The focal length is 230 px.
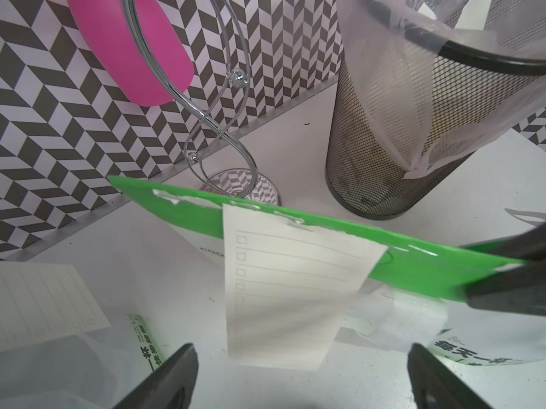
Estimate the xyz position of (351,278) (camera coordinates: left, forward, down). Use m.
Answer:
(-0.042, 0.116, 0.037)

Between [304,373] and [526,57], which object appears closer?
[526,57]

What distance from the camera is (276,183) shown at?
0.436m

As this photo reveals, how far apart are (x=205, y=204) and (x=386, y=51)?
187mm

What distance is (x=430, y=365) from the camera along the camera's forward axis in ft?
0.230

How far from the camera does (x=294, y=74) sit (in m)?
0.509

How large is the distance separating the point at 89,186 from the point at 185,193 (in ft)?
1.284

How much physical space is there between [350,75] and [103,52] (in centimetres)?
26.5

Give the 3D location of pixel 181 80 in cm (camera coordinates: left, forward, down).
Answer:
(11.3, 31.2, -14.6)

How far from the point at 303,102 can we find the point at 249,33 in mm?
186

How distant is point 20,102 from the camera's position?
0.973 feet

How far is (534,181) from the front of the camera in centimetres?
44.2

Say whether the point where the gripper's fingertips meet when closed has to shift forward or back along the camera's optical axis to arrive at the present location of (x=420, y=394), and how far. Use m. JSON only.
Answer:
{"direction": "back", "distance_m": 0.018}

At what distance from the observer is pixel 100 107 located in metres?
0.343

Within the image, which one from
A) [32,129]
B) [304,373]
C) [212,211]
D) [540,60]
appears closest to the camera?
[212,211]

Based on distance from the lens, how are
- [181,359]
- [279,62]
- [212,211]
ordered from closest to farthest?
[181,359] → [212,211] → [279,62]

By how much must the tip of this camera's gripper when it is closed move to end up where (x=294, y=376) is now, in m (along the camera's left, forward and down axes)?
(-0.020, 0.198, 0.158)

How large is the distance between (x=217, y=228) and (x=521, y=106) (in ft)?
0.812

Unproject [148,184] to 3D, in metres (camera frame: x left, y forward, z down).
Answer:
(0.056, 0.111, -0.008)

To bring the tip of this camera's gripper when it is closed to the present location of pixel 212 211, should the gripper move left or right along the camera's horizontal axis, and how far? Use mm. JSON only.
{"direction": "left", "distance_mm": 37}

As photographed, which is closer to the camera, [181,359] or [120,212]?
[181,359]

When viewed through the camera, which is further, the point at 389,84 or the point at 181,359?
the point at 389,84

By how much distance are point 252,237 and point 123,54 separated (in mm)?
272

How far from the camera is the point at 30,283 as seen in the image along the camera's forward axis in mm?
168

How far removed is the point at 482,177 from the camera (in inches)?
17.52

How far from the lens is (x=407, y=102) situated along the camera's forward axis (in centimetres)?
19.7

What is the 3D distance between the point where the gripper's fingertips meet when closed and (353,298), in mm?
52
